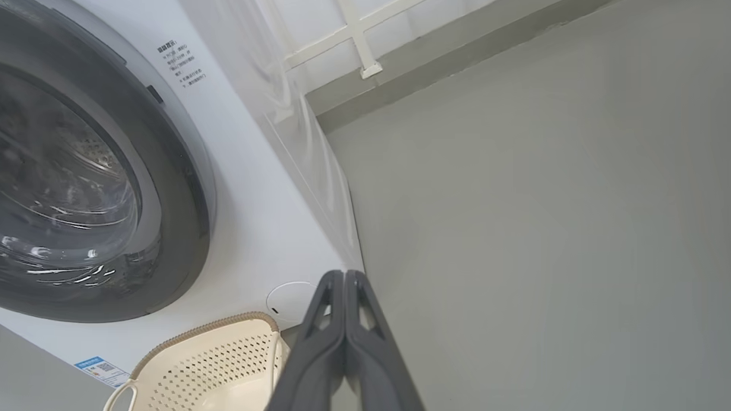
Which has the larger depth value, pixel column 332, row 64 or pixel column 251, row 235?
pixel column 332, row 64
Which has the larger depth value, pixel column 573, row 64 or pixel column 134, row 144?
pixel column 573, row 64
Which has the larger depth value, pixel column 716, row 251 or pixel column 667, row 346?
pixel column 716, row 251
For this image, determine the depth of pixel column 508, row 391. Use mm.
478 mm
